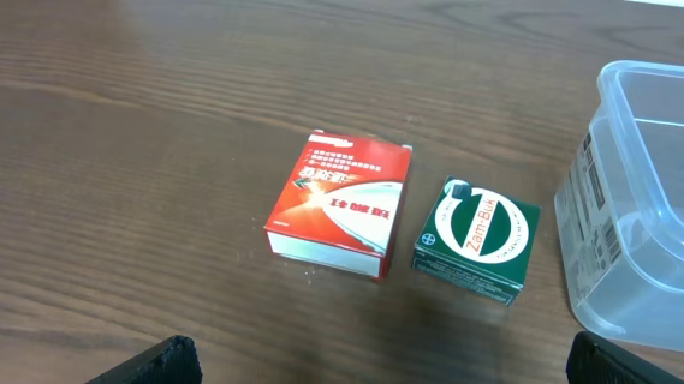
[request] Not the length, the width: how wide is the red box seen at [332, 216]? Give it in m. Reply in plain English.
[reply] Width-wise, the red box seen at [332, 216] comes in at 0.069 meters.
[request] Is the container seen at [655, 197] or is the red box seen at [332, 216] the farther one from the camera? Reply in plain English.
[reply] Between the container seen at [655, 197] and the red box seen at [332, 216], the one lying at greater depth is the red box.
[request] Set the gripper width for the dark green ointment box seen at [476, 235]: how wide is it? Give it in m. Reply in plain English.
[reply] Side to side, the width of the dark green ointment box seen at [476, 235] is about 0.061 meters.
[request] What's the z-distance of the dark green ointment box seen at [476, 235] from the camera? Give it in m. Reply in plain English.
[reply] From the lens, the dark green ointment box seen at [476, 235] is about 0.227 meters away.
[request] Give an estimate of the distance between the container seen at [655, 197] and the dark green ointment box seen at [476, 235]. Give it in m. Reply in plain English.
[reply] The dark green ointment box seen at [476, 235] lies at a distance from the container seen at [655, 197] of about 0.092 meters.
